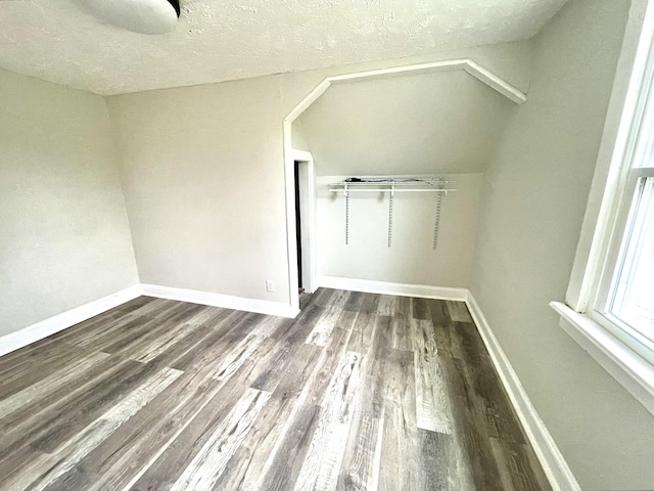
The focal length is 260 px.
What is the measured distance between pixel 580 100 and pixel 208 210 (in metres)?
2.96

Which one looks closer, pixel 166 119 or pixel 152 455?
pixel 152 455

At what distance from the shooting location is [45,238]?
242 cm

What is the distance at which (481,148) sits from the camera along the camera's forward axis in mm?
2537

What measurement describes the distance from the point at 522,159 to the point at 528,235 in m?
0.56

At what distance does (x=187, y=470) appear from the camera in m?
1.30

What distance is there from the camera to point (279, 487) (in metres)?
1.22

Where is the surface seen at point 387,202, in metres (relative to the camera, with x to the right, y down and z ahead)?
(0.75, -0.53, 3.16)

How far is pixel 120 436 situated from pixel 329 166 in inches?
115

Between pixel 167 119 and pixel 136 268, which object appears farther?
pixel 136 268

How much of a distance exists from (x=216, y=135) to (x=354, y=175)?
159 cm

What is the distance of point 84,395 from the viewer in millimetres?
1774

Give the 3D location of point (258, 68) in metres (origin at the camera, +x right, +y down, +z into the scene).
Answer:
(-0.57, -1.47, 2.13)

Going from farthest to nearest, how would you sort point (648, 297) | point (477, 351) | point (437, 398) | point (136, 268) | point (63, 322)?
point (136, 268), point (63, 322), point (477, 351), point (437, 398), point (648, 297)

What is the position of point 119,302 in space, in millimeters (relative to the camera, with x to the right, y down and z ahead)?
(-2494, 680, 3086)

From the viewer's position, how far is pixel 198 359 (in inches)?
83.5

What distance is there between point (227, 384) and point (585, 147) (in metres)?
2.48

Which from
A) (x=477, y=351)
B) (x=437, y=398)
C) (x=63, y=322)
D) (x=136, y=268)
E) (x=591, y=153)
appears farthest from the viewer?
(x=136, y=268)

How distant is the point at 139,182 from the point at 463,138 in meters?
3.54

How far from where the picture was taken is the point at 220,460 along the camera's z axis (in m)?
1.34

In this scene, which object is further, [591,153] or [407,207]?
[407,207]

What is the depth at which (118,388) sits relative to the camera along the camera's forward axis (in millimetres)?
1830

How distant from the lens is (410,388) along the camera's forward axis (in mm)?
1809
